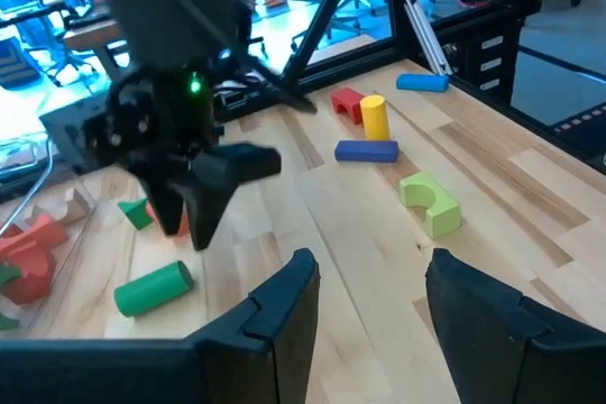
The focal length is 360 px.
Input: Would a small pan to the right move the green cylinder at (163, 285) closer to the edge of the picture?
Output: Yes
Input: From the camera's view, would pushing the green cylinder at (163, 285) on its right side make it slide toward the yellow cylinder at (373, 104)?
Output: No
